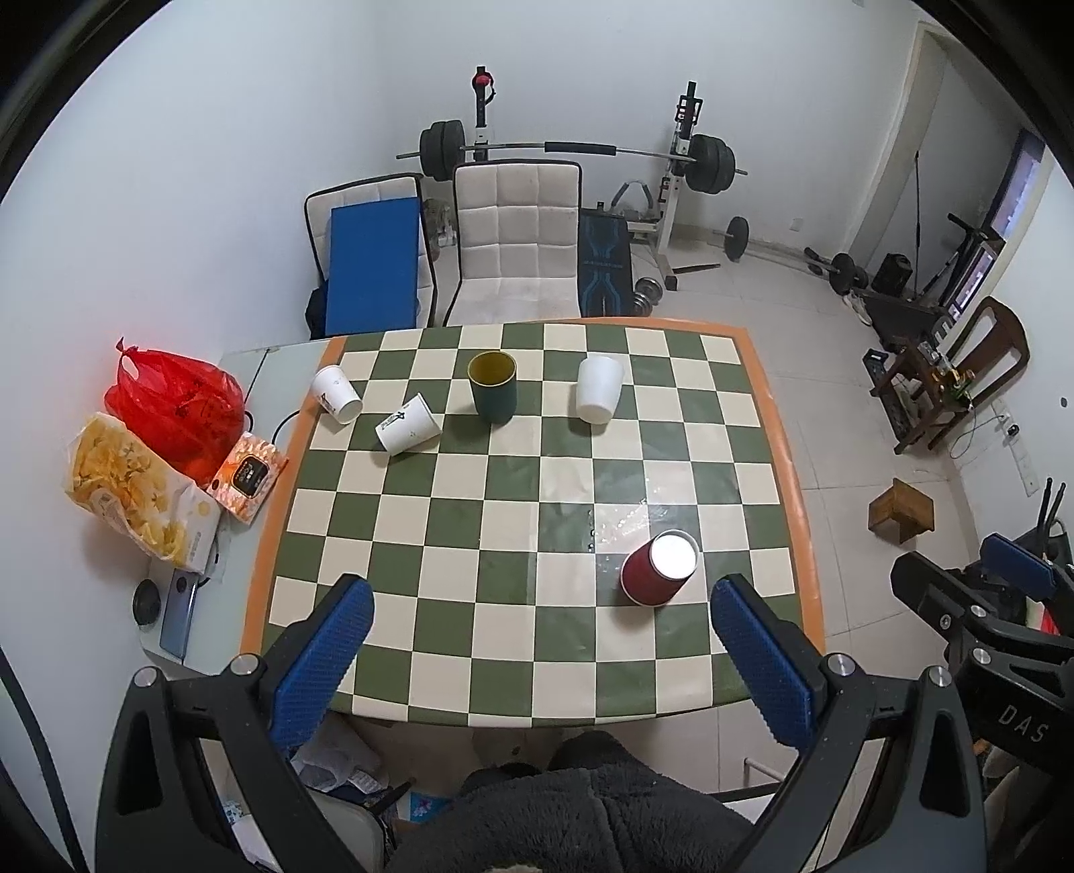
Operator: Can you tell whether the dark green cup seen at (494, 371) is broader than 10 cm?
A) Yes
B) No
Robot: B)
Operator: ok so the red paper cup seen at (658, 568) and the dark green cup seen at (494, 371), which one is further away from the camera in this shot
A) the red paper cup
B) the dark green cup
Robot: B)
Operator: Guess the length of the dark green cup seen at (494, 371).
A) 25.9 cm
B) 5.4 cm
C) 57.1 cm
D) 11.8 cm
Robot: D)
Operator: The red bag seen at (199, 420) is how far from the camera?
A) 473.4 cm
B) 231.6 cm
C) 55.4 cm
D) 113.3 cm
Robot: C)
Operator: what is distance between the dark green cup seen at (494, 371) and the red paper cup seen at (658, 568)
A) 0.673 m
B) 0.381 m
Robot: B)
